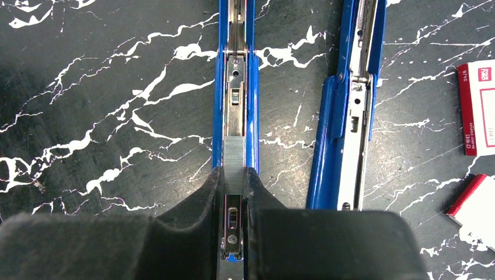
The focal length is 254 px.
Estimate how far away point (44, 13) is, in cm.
19.5
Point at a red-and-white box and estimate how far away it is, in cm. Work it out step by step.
Position in the image: (480, 108)
Edges: (476, 61), (476, 155)
Size in pixels = 155 - 61 = 94 px
True size ~ 6.8 cm
Depth = focal length * true size / size in pixels = 254 * 6.8 / 94 = 18.4 cm
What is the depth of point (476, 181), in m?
0.181
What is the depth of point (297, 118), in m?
0.192
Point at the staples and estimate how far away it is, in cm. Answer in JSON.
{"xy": [235, 153], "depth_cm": 14.7}
